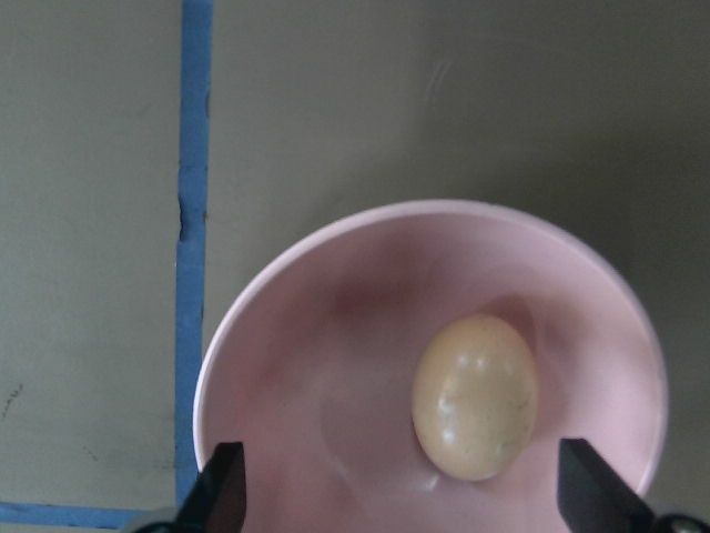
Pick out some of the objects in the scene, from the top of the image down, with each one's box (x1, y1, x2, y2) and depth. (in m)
pink bowl: [194, 200, 667, 533]; 0.189 m
beige egg: [412, 314, 538, 481]; 0.168 m

